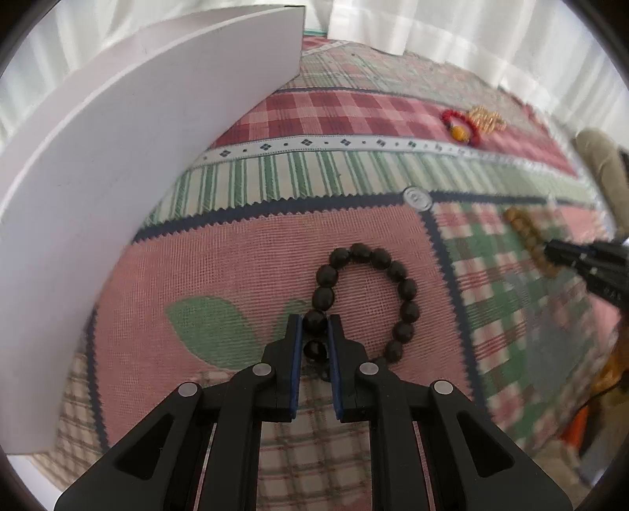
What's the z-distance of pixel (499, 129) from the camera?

10 in.

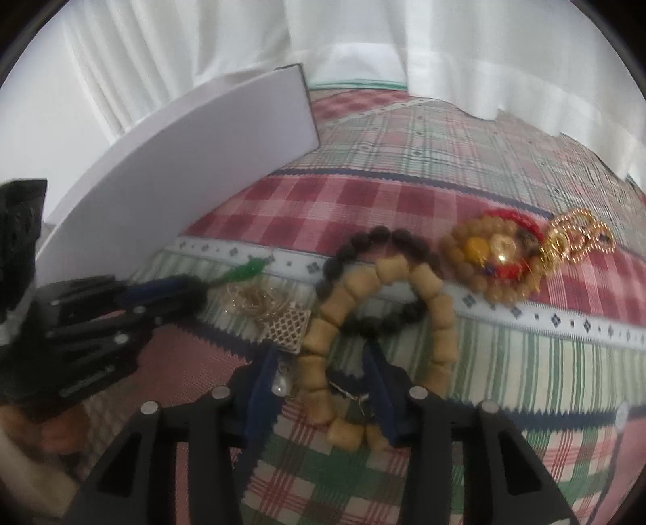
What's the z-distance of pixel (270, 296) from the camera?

6 in.

